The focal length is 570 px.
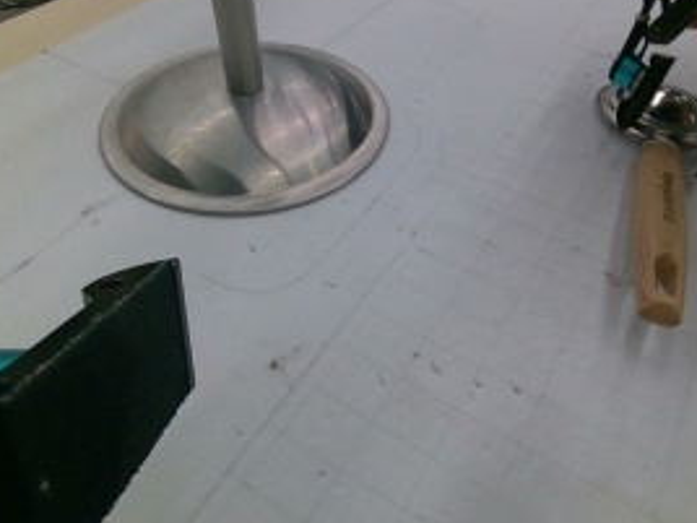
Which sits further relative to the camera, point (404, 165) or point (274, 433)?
point (404, 165)

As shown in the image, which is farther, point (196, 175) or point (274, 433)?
point (196, 175)

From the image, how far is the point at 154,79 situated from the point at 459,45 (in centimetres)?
18.7

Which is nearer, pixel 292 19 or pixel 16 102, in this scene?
pixel 16 102

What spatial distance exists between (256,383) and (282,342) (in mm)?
19

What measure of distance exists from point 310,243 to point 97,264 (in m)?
0.087

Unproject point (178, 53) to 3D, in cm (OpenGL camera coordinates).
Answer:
(-10.2, 12.6, -35.0)

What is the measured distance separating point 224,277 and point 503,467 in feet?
0.429

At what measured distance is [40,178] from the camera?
0.277m

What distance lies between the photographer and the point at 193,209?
0.855ft

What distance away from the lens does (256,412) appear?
0.200m

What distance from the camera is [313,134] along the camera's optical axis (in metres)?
0.292

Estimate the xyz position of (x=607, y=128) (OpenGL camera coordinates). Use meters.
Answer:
(0.147, 0.075, -0.305)

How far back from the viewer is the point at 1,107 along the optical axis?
0.312 m

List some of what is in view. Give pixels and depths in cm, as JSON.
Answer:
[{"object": "ladle", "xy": [661, 199], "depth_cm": 23.7}, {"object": "steel stand", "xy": [243, 123], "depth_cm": 29.1}]

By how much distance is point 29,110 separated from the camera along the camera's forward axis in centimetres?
31.1

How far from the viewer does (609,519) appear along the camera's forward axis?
17.4 cm

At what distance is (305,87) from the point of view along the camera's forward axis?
0.318 meters
